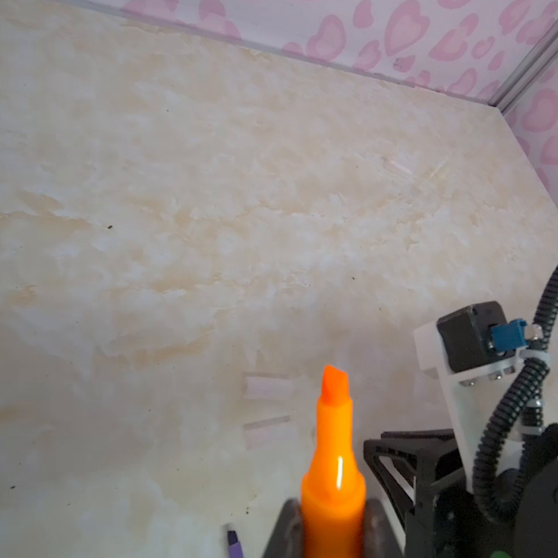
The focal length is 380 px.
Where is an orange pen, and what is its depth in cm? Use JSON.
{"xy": [334, 487], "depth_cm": 8.1}
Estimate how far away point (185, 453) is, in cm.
25.2
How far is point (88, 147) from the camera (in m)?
0.32
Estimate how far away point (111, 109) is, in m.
0.34
